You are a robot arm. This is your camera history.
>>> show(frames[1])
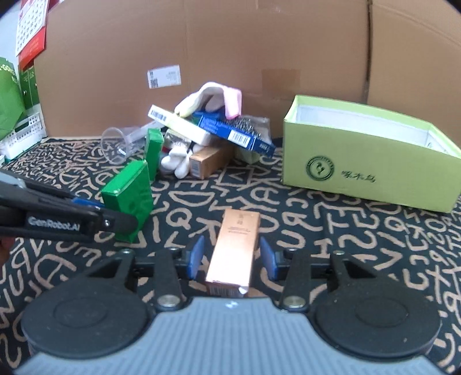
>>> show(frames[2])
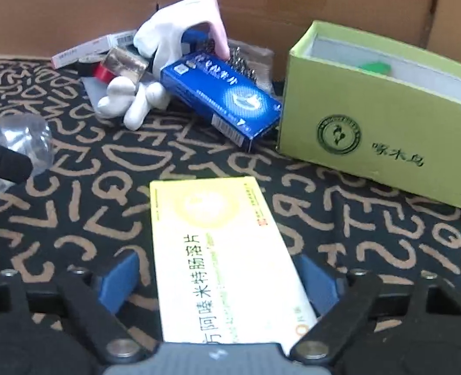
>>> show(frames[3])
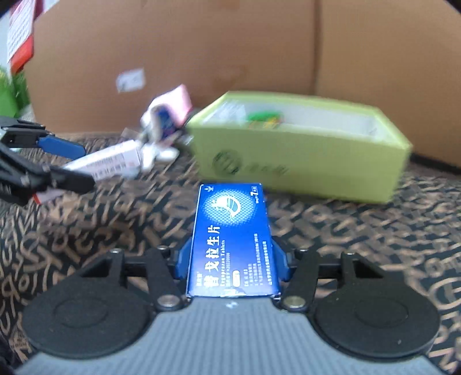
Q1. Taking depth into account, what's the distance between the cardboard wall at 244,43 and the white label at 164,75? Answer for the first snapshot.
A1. 0.182 m.

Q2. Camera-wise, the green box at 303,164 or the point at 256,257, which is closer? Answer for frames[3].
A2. The point at 256,257.

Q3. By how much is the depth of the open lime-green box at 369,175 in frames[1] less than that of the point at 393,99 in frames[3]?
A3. 0.099 m.

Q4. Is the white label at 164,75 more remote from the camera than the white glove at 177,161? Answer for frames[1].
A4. Yes.

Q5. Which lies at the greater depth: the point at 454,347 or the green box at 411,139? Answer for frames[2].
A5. The green box at 411,139.

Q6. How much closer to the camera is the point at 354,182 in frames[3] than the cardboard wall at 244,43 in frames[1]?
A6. 0.086 m.

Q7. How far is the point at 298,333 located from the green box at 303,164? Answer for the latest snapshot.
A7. 0.235 m.

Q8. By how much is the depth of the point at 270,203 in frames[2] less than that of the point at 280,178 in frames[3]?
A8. 0.048 m.

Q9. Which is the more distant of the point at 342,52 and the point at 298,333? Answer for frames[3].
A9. The point at 342,52.

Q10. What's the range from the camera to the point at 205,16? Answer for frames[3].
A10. 0.319 m.

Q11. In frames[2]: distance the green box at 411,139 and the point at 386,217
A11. 0.065 m.

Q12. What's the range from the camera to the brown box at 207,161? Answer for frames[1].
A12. 0.304 m.

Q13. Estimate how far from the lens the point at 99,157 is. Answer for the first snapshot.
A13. 0.405 m.

